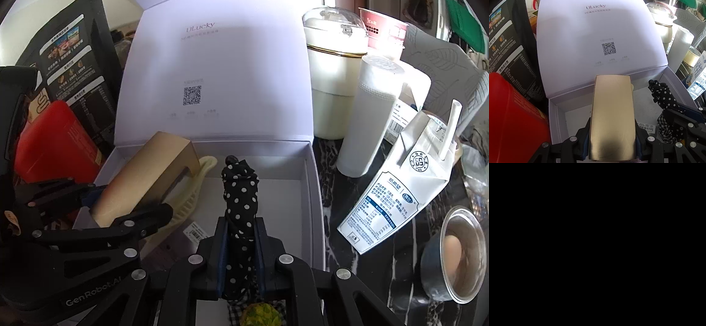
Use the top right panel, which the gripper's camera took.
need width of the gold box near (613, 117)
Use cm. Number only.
4.3
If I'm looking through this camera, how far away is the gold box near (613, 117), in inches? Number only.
3.7
